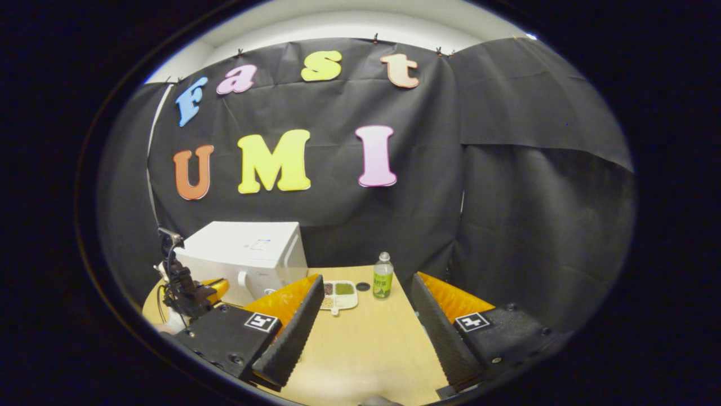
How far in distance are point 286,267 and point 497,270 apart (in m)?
0.84

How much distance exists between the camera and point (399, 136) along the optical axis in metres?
0.74

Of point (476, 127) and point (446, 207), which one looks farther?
point (446, 207)

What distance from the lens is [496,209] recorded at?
24.32 inches

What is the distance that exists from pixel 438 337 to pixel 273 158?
839mm

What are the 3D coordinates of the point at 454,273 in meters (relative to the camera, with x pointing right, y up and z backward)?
(0.527, -0.426, -0.882)

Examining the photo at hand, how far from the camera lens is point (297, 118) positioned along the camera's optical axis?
68.1 cm

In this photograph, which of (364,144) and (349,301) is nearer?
(349,301)

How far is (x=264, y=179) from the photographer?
714 mm

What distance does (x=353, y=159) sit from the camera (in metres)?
0.76

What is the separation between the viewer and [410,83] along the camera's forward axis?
68.7cm

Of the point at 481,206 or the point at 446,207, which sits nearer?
the point at 481,206

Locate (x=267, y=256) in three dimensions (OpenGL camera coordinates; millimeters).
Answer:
(-253, -148, -418)

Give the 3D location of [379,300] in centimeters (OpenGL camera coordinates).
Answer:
(5.9, -37.4, -56.7)

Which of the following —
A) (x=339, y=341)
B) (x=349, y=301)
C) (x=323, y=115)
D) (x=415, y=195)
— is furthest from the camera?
(x=415, y=195)

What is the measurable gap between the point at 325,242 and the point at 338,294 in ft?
0.98

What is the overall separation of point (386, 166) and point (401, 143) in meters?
0.14

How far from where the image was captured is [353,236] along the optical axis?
0.84 meters

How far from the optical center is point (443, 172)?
808 millimetres

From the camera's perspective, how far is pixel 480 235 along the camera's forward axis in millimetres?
714

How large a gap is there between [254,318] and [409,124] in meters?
0.87

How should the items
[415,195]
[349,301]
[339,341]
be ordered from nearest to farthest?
[339,341] → [349,301] → [415,195]

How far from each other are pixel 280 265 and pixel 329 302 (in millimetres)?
264
